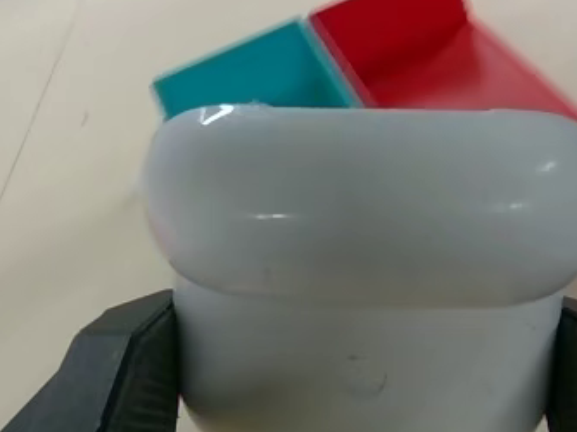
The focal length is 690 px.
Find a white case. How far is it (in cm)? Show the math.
Pixel: (375, 287)
Edge pixels: (173, 285), (561, 292)
Size in the image = √((561 − 173)² + (292 − 285)²) = 388 px
Real size ≈ 4.9 cm
Depth = focal length × real size / size in the image = 690 × 4.9 / 388 = 8.7 cm
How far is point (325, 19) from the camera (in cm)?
37.1
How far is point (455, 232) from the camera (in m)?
0.076
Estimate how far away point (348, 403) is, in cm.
8.8
